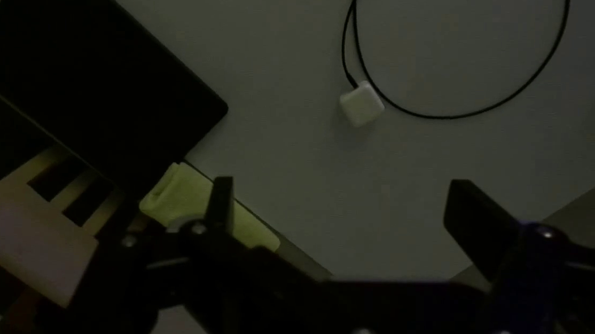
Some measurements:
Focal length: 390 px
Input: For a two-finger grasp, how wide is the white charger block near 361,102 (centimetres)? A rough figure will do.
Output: 4
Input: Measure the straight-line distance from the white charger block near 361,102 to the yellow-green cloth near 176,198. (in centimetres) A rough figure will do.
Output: 28
